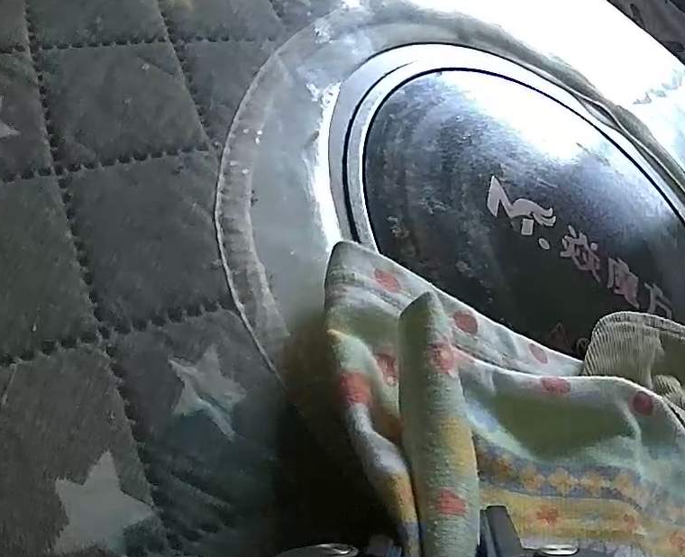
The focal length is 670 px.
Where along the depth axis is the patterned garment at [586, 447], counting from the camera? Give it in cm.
Approximately 17.8 centimetres.
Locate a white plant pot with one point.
No white plant pot in this image.
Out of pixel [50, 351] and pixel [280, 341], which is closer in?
Pixel [50, 351].
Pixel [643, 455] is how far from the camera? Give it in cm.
Approximately 18.6 centimetres.
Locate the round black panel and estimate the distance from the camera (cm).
[532, 204], 28.5 centimetres
